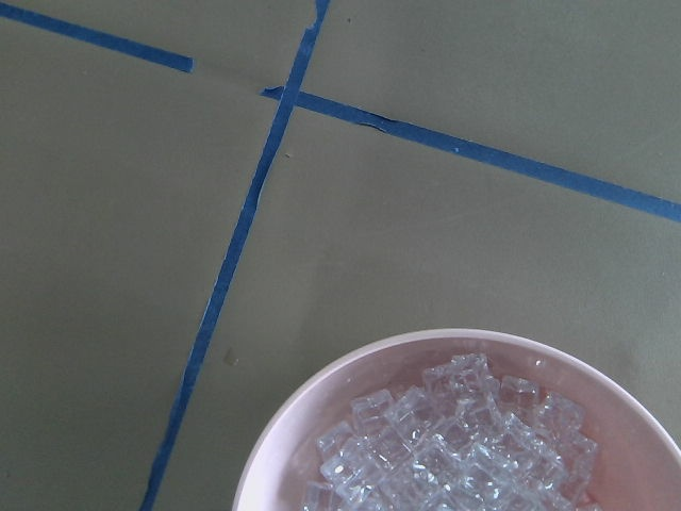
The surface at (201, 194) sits 330 millimeters from the camera.
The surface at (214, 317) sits 325 millimeters from the camera.
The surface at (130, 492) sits 329 millimeters from the camera.
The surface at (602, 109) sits 295 millimeters from the camera.
